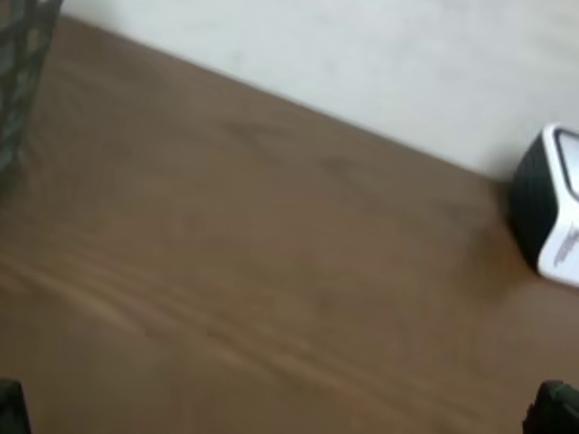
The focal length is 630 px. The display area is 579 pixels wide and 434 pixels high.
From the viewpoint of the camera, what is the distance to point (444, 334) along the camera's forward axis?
1.344 feet

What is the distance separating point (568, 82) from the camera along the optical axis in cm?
58.1

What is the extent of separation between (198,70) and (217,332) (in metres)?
0.326

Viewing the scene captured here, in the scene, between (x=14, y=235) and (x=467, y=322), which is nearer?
(x=14, y=235)

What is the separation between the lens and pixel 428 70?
58.8 centimetres

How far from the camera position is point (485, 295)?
46.2 cm

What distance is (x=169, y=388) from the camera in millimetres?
301

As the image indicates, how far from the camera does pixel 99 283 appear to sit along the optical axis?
33.8cm

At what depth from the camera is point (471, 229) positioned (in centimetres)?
53.4

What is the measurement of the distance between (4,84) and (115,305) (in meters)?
0.126

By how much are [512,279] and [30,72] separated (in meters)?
0.377

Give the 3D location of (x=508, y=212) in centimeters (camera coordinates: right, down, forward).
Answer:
(20.2, -0.5, 58.9)

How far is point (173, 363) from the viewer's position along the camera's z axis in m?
0.315

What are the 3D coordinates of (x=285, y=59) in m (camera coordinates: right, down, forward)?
(-0.004, -0.151, 0.595)

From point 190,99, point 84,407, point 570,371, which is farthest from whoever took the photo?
point 190,99

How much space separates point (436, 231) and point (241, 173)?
0.164 meters

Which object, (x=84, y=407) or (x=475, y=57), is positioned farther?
(x=475, y=57)

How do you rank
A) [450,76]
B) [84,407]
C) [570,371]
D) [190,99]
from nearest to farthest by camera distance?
[84,407] → [570,371] → [190,99] → [450,76]

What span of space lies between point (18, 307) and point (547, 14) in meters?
0.489

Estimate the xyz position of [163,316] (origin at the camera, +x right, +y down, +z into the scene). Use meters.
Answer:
(-0.067, 0.053, 0.335)

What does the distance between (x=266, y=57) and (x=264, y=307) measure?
305 mm

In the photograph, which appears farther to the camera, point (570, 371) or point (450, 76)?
point (450, 76)

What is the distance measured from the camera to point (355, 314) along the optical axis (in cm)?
39.2
